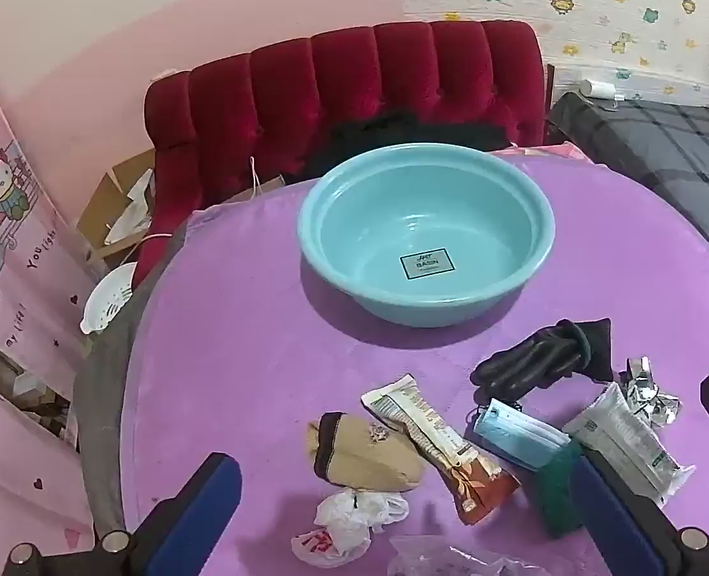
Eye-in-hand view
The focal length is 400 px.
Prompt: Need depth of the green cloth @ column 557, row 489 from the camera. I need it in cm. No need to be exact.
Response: 26 cm

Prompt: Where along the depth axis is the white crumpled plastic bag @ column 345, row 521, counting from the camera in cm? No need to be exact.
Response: 26 cm

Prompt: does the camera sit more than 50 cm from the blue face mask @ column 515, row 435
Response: no

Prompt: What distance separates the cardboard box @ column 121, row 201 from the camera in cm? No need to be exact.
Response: 125 cm

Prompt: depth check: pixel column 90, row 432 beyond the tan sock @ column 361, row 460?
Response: yes

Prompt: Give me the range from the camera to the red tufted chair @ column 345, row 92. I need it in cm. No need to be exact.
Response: 105 cm

